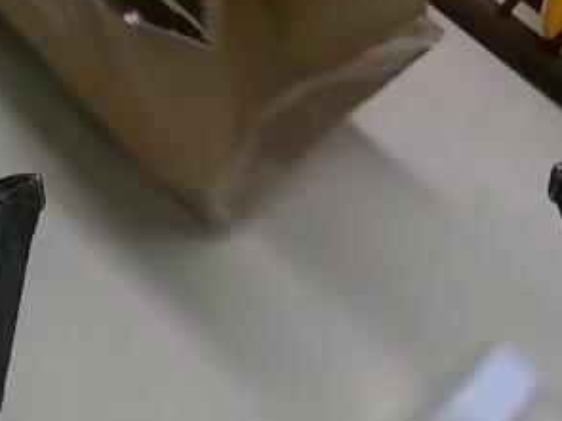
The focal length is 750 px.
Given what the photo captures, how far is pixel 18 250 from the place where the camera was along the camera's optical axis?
9.4 cm

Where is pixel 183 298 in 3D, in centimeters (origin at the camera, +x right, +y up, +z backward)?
(-3.2, -2.9, -25.2)

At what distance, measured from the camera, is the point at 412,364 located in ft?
0.913

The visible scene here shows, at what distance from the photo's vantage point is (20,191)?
0.305 ft

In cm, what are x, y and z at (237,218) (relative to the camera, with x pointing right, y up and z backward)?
(-1.7, -0.2, -28.5)

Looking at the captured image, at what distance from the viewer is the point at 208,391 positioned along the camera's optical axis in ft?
0.774

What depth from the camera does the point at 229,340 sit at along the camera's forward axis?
251 mm

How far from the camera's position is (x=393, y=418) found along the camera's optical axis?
0.259 m

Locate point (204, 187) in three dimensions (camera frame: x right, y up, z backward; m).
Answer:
(-0.025, 0.008, -0.249)

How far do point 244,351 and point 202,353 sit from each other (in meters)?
0.015

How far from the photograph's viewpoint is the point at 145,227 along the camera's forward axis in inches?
10.34

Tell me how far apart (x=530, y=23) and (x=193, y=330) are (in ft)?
1.163

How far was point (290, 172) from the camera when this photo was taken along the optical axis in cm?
31.5

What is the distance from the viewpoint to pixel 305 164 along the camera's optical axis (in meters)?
0.322
